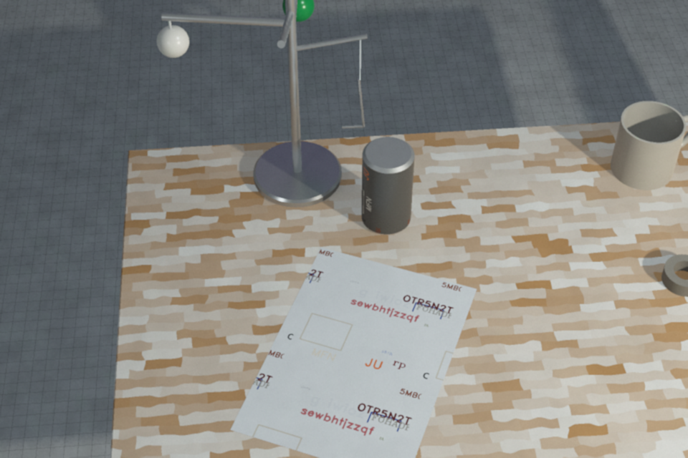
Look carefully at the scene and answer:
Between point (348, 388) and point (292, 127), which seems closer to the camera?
point (348, 388)

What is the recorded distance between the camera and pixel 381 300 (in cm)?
146.3

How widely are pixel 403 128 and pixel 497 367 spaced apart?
4.842 ft

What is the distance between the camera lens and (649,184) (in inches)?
62.45

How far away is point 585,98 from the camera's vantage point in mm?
2884

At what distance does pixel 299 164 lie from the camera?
1.588 metres

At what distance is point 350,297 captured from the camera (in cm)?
146.6

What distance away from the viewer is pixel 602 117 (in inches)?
111.73

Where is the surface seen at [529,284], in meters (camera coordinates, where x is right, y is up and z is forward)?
(0.236, -0.070, 1.481)

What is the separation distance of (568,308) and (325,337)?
1.003 ft

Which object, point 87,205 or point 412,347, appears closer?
point 412,347

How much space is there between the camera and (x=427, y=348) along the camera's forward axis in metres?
1.413

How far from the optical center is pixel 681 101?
2.875 metres

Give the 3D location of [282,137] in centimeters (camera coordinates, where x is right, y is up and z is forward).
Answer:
(-14.8, 21.8, 279.0)

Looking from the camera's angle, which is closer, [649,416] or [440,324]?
[649,416]

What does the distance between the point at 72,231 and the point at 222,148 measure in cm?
103.5

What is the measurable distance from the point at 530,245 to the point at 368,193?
22.6cm
